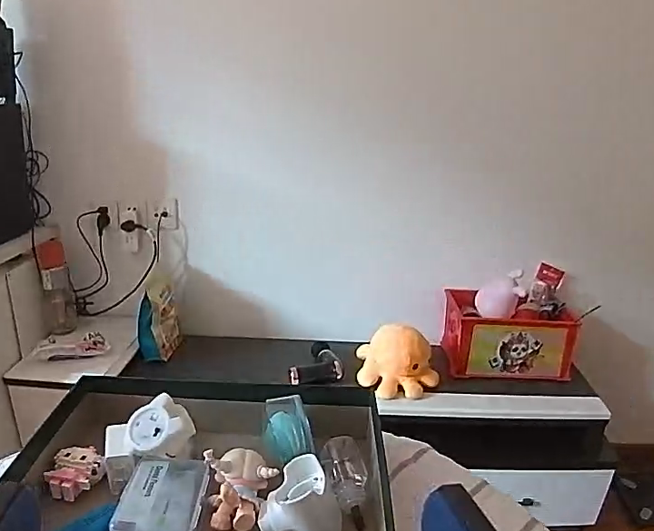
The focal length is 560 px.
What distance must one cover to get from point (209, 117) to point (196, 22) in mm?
266

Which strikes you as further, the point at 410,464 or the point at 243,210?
the point at 243,210

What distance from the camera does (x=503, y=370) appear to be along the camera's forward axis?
133.0cm

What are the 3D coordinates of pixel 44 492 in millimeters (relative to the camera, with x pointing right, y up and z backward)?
(-225, -181, -383)

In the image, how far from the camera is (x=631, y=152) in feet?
4.637

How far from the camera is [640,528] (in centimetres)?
131.2

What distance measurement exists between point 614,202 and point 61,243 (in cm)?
157.6

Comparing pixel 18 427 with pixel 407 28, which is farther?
pixel 407 28

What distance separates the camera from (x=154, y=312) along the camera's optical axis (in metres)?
1.350

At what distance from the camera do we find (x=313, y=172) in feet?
4.734

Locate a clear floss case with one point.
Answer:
[159, 501]

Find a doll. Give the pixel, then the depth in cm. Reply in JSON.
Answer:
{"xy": [239, 483], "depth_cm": 39.1}

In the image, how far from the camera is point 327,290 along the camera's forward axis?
1511 mm

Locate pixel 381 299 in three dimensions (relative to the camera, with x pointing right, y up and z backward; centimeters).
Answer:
(14.7, -9.1, -151.5)

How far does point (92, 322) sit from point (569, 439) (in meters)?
1.301

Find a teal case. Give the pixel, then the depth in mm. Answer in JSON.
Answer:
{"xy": [286, 433], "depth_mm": 443}

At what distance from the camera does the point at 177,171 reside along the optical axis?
4.726 feet

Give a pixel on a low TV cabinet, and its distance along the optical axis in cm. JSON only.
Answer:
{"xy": [493, 413], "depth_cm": 117.8}

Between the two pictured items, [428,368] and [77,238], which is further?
[77,238]

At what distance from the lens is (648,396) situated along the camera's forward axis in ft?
5.168

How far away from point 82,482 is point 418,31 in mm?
1327
